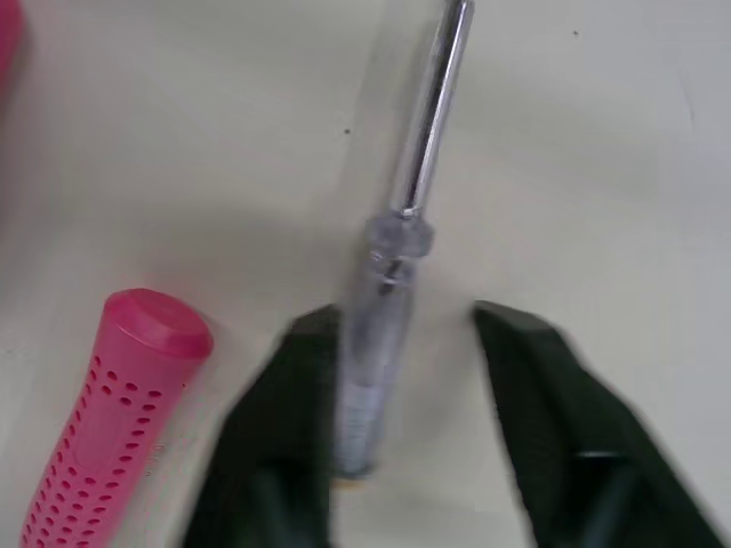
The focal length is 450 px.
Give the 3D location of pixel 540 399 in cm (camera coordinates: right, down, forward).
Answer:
(2.7, 1.9, 6.9)

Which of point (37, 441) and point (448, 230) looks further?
point (37, 441)

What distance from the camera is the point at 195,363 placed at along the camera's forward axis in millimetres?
99

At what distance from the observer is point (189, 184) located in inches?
3.50

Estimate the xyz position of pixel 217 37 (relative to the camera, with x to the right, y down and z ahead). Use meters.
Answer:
(-0.027, -0.042, 0.079)

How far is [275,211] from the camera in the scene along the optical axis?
0.092 metres

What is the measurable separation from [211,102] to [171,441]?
86 mm

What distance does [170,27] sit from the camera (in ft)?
0.251

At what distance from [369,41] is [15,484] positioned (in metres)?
0.147

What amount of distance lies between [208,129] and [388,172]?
3.5 centimetres

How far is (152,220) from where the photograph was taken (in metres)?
0.091

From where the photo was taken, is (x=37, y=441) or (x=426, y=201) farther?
(x=37, y=441)

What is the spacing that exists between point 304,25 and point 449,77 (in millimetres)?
28

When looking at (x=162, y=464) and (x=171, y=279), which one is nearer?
(x=171, y=279)

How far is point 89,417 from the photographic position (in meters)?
0.102

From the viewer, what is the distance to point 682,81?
0.083 meters

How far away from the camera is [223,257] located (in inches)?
3.76

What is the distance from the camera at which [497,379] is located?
86mm

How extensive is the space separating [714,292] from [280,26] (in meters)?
0.107

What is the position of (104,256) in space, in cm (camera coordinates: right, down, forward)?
(-5.6, -0.4, 9.4)

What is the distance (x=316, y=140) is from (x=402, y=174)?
0.058 ft
